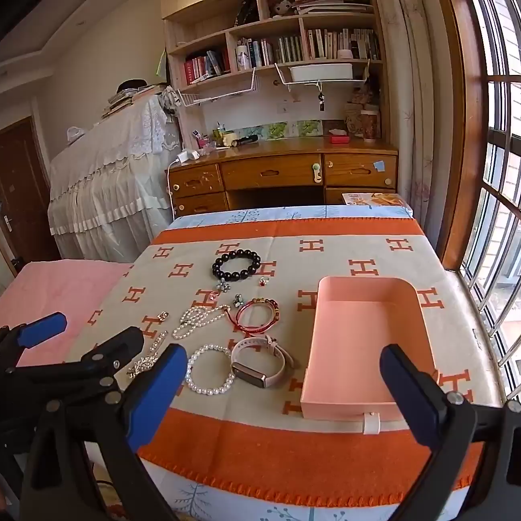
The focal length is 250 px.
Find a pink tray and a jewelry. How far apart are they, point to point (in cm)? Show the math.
Pink tray: pixel (361, 315), depth ≈ 31.7 cm
Jewelry: pixel (217, 268), depth ≈ 43.9 cm
Gap across the image ≈ 23.7 cm
Depth gap = 43.9 - 31.7 = 12.2 cm
Total distance = sqrt(gap across the image^2 + depth gap^2) = sqrt(23.7^2 + 12.2^2) = 26.7 cm
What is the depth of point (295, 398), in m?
0.24
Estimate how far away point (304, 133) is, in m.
1.38
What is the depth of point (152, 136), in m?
1.11
